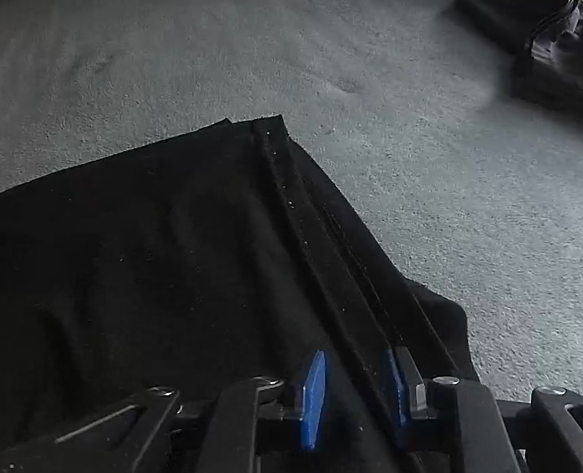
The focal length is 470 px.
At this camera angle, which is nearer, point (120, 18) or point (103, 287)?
point (103, 287)

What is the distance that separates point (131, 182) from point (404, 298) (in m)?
0.14

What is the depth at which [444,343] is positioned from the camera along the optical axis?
0.601 feet

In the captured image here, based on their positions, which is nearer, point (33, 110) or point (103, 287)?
point (103, 287)

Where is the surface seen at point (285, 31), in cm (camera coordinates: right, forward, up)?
(-0.8, 36.1, 16.3)

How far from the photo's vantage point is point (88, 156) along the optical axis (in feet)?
0.84

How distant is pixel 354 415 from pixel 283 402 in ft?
0.21

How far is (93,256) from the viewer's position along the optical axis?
20.4 centimetres

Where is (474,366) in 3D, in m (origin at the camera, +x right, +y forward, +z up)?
(0.075, 0.186, -0.055)

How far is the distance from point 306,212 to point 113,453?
0.17m

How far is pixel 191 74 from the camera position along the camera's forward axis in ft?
1.02

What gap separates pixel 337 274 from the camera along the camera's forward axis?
20.1 centimetres

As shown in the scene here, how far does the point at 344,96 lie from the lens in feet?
1.00

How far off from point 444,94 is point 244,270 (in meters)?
0.21

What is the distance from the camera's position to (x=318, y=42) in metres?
0.35

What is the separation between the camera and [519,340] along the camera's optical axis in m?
0.19

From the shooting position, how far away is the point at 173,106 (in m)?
0.29

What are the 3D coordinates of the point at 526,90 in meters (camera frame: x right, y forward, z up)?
(0.183, 0.336, 0.118)

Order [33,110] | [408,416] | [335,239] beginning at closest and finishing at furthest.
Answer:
[408,416] < [335,239] < [33,110]

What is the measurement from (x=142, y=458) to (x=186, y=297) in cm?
12.9

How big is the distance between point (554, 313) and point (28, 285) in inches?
9.65

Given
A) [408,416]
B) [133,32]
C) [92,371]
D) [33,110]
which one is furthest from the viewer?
[133,32]

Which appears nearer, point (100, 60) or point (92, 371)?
point (92, 371)
